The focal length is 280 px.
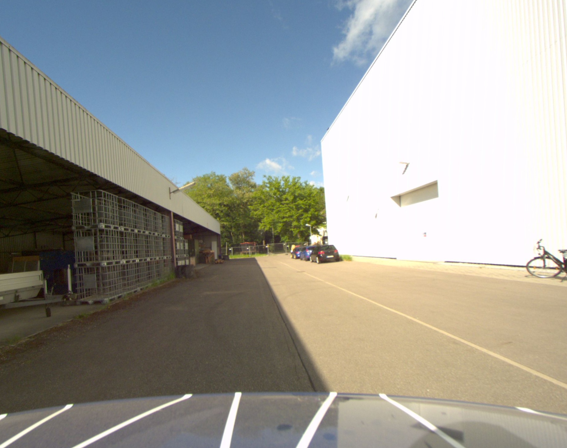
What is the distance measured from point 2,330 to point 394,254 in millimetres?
20938

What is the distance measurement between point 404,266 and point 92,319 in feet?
51.6

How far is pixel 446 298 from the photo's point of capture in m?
8.30

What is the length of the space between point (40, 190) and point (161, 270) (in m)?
7.09

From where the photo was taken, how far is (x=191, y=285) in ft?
42.0

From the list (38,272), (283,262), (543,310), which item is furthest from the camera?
(283,262)

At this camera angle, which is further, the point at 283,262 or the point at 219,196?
the point at 219,196

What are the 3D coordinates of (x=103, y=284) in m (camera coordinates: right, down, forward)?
(-6.10, 1.99, 8.49)

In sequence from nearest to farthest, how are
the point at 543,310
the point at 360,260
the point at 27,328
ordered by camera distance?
the point at 27,328 → the point at 543,310 → the point at 360,260

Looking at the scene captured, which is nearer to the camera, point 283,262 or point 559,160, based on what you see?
point 559,160

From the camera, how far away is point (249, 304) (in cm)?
808

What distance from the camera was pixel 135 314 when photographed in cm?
705

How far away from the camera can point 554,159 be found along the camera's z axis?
10774 mm

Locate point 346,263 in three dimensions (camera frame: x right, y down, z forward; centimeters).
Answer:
(447, 301, 2204)

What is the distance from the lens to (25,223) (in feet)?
60.0

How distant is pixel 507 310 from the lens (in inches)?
268

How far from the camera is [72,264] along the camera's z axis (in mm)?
8008

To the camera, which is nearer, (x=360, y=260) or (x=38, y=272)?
(x=38, y=272)

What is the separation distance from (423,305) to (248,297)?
16.3 ft

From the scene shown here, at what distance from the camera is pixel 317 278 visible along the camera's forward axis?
14.6 meters

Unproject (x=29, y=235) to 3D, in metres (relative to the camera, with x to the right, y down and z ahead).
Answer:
(-21.59, 0.90, 20.78)

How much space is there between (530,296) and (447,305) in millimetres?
2129

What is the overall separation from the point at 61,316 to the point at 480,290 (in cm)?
1189
